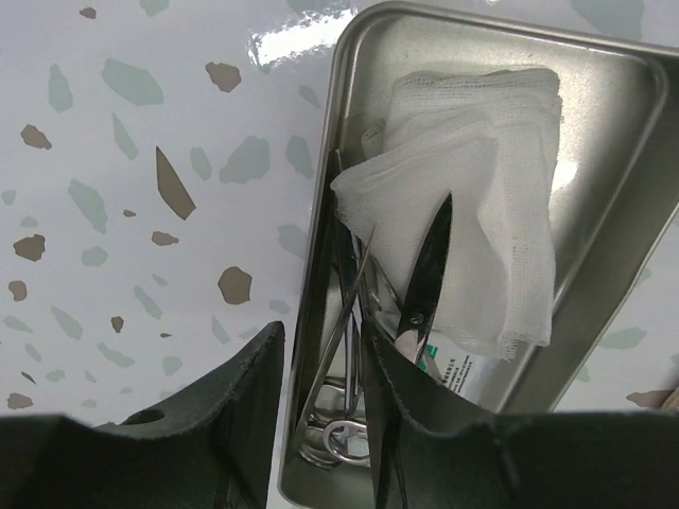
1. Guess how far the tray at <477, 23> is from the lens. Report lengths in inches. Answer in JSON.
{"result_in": 4.3}
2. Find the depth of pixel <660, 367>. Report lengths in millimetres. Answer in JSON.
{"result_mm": 153}
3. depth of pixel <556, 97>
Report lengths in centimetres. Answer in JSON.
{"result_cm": 11.3}
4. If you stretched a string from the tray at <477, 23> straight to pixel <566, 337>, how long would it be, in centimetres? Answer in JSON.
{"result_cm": 11.2}
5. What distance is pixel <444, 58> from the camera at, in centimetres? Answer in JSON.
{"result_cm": 11.4}
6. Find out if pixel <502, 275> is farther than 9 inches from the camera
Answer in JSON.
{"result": false}
